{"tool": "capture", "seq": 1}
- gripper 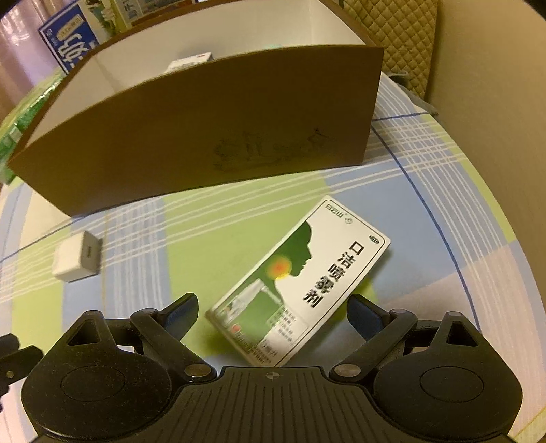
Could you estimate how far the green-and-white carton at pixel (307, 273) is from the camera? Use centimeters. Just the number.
15.0
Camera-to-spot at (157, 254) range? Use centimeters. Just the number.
20.7
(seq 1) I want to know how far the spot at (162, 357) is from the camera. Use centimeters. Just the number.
6.2
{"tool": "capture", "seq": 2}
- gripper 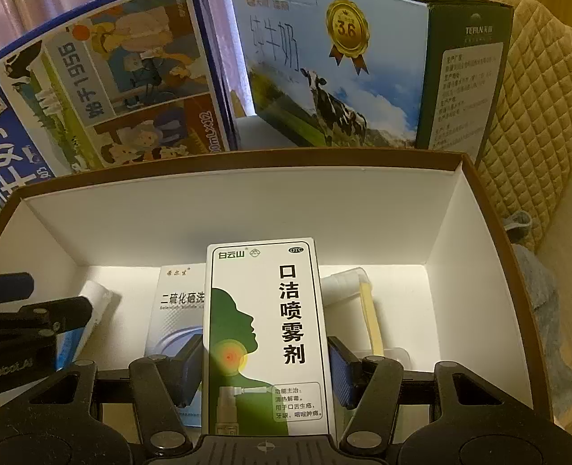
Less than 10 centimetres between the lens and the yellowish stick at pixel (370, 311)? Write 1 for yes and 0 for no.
0
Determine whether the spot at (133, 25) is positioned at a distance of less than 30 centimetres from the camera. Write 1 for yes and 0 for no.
1
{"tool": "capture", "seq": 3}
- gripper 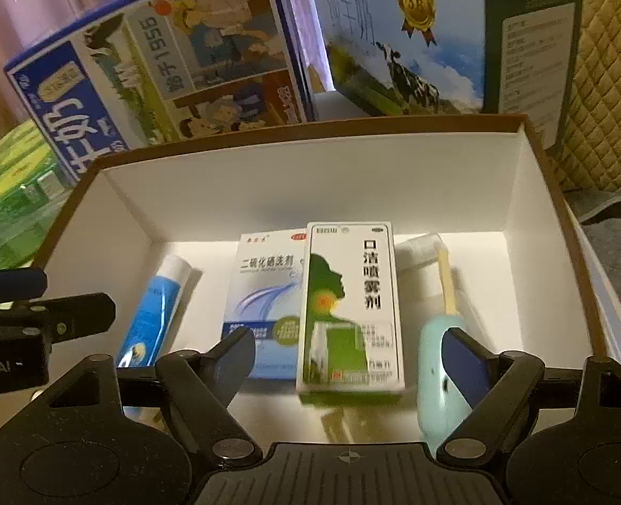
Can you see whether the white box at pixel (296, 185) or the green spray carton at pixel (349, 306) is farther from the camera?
white box
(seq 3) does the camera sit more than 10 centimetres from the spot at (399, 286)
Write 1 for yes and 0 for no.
1
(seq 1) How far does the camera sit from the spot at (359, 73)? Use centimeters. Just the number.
12.8
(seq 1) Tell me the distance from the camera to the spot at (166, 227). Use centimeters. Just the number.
21.7
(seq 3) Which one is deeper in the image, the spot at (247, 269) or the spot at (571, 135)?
spot at (571, 135)
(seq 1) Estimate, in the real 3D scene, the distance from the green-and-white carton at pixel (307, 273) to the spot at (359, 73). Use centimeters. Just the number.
12.9
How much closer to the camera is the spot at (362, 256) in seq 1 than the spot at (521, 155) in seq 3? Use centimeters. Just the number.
8.4
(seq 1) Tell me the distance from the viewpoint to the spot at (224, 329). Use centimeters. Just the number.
14.2
